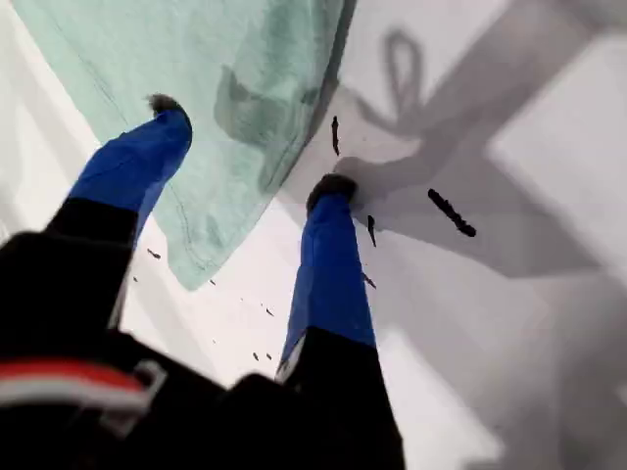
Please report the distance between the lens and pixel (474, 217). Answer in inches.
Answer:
6.3 inches
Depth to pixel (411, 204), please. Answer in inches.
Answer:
6.9 inches
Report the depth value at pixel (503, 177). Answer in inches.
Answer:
5.9 inches
